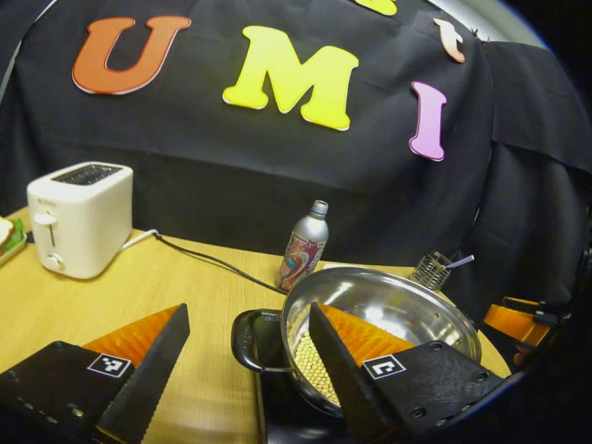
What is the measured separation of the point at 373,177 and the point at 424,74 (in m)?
0.488

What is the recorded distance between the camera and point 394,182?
0.683 m

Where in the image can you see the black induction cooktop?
[296,430]

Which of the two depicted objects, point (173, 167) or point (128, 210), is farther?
point (173, 167)

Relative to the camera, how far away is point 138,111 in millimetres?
411

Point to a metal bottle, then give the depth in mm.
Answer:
(303, 254), 381 mm

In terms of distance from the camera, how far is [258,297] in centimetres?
37.4

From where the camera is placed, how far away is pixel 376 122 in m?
0.609

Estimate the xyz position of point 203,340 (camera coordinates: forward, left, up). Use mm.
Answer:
(250, 108, -171)

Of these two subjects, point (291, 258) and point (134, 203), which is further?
point (134, 203)

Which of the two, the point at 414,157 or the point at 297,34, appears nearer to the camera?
the point at 297,34

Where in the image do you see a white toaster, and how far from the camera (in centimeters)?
[82, 218], 21.4 centimeters

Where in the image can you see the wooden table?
[24, 309]

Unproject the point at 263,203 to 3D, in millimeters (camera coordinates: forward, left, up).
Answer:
(610, 83, 55)

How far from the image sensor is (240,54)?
438 mm

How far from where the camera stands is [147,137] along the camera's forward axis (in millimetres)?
449

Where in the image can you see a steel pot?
[401,301]

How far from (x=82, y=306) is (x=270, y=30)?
2.492ft

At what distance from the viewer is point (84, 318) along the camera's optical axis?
18.9 cm

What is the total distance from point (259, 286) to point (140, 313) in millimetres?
209

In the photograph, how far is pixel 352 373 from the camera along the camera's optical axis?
73mm

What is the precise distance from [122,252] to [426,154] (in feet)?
2.816
